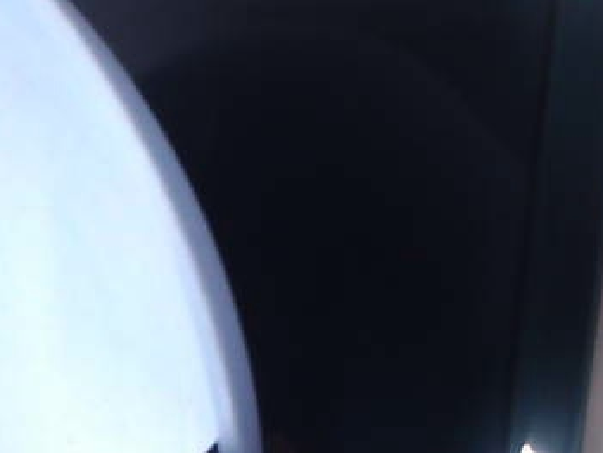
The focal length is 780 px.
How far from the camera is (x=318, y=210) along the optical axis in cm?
16.4

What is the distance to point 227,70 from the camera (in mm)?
174

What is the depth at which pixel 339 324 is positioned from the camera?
162mm

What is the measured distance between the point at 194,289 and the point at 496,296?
7.2cm

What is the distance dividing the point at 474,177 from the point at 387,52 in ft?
0.098

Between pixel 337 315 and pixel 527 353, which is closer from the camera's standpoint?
pixel 527 353

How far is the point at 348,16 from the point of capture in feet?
0.522

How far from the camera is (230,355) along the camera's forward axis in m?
0.096

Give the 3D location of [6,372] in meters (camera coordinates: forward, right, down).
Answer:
(0.157, -0.061, 0.030)

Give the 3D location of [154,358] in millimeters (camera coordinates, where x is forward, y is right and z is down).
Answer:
(131, -25, 22)

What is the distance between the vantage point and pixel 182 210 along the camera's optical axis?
94mm

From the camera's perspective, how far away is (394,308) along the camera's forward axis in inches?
6.14

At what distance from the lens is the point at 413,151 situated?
153 millimetres

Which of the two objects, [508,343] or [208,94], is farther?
[208,94]

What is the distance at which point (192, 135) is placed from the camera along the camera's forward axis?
18.0cm

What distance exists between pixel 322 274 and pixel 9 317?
6.5 cm

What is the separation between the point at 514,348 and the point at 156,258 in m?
0.067

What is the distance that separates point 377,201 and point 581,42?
45mm

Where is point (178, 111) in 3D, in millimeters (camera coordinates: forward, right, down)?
(182, -29, -27)
